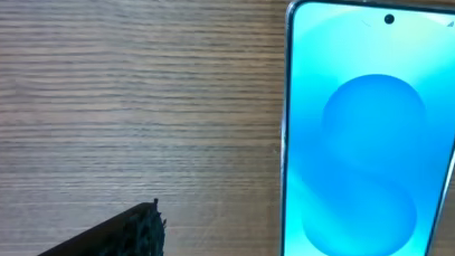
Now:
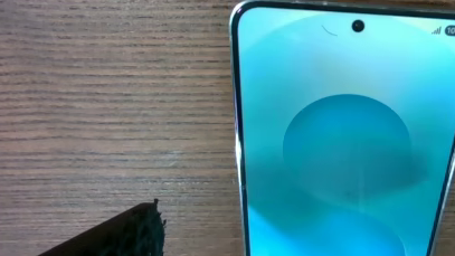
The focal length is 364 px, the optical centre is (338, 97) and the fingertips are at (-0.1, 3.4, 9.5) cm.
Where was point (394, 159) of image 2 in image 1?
[412, 131]
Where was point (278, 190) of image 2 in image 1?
[316, 157]
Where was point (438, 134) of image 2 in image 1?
[448, 110]
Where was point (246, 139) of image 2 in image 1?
[292, 111]
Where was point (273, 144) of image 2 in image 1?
[314, 117]
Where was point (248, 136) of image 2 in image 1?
[294, 109]
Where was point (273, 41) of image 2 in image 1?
[321, 30]
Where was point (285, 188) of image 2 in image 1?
[322, 155]
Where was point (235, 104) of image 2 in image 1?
[285, 82]
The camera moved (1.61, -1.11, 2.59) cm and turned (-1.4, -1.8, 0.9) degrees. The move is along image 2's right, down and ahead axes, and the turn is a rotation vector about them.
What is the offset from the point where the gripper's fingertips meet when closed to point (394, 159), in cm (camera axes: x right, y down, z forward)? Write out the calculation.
In image 1: (412, 131)
Lens distortion: small
Without the rotation = (412, 131) rotated by (1.4, 1.8, -0.9) degrees = (424, 121)
Parallax in y = 121 − 159 = -38 px
Pixels from centre = 121 − 97 = 24 px
Depth = (focal length × move down − pixels from centre × move ahead) ÷ parallax = (364 × (-1.11) − 24 × 2.59) ÷ (-38) = (-404.04 − 62.16) ÷ (-38) = -466.2 ÷ (-38) = 12.3 cm
Right of the camera = (x − centre x) × depth ÷ focal length = (394 − 338) × 12.3 ÷ 364 = 1.9 cm
Down from the camera = (y − centre y) × depth ÷ focal length = (159 − 97) × 12.3 ÷ 364 = 2.1 cm
Offset = (right, down, depth) − fingertips = (1.9, 2.1, 12.3) − (-0.1, 3.4, 9.5) = (2.0, -1.3, 2.8) cm
Would closing now pinch that exact spot? no
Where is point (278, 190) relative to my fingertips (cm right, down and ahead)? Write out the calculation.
In image 1: (316, 157)
Lens distortion: small
Without the rotation = (316, 157) rotated by (1.4, 1.8, -0.9) degrees = (328, 148)
Parallax in x = 328 − 278 = 50 px
Pixels from centre = 328 − 338 = -10 px
Depth = (focal length × move right − pixels from centre × move ahead) ÷ parallax = (364 × 1.61 − (-10) × 2.59) ÷ 50 = (586.04 − (-25.9)) ÷ 50 = 611.94 ÷ 50 = 12.2 cm
Right of the camera = (x − centre x) × depth ÷ focal length = (278 − 338) × 12.2 ÷ 364 = -2.0 cm
Down from the camera = (y − centre y) × depth ÷ focal length = (190 − 97) × 12.2 ÷ 364 = 3.1 cm
Offset = (right, down, depth) − fingertips = (-2.0, 3.1, 12.2) − (-0.1, 3.4, 9.5) = (-1.9, -0.3, 2.7) cm
Would closing now pinch that exact spot? no
